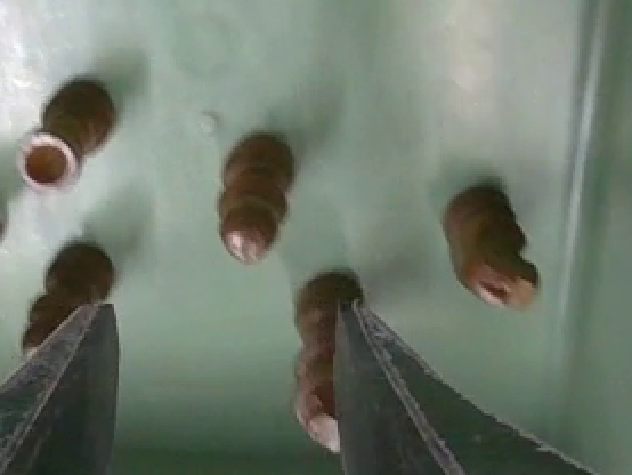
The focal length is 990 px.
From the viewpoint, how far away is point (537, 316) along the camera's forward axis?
0.250 metres

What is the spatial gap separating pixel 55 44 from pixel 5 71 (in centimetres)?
1.4

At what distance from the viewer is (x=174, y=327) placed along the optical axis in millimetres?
253

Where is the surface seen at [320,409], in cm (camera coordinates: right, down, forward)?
(0.0, 3.5, 20.2)

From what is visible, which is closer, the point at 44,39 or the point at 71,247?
the point at 44,39

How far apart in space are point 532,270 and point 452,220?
29 millimetres

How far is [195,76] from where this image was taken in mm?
224

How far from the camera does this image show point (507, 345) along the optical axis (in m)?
0.254

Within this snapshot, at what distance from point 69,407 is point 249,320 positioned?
0.487 ft

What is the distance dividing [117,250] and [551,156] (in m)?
0.107

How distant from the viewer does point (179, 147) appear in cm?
23.1

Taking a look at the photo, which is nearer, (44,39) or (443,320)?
(44,39)

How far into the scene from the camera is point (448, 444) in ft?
0.308

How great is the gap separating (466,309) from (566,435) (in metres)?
0.042

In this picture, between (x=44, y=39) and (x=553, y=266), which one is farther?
(x=553, y=266)

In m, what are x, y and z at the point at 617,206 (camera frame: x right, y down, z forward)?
(0.065, -0.007, 0.218)

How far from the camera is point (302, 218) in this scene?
239 mm

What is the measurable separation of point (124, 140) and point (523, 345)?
0.368ft

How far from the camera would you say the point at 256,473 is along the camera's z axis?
0.860 feet

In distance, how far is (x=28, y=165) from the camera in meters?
0.201

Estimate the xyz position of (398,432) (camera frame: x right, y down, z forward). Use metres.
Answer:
(0.008, 0.019, 0.098)
